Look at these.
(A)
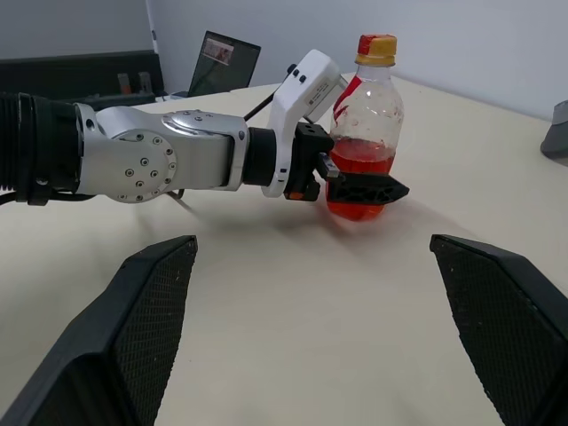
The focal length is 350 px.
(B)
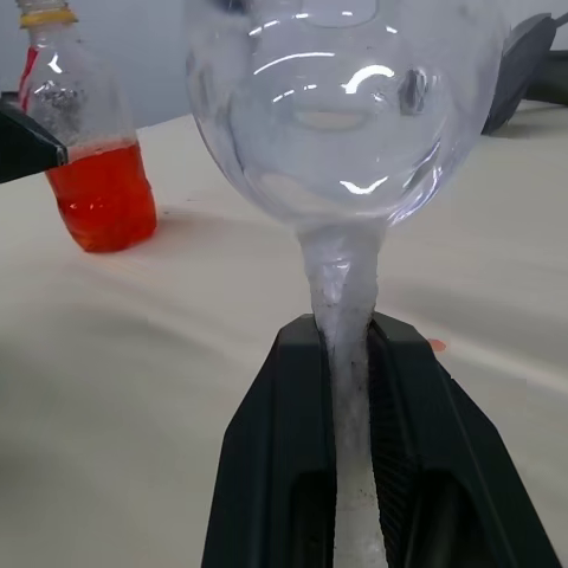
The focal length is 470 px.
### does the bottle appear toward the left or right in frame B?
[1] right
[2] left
[2] left

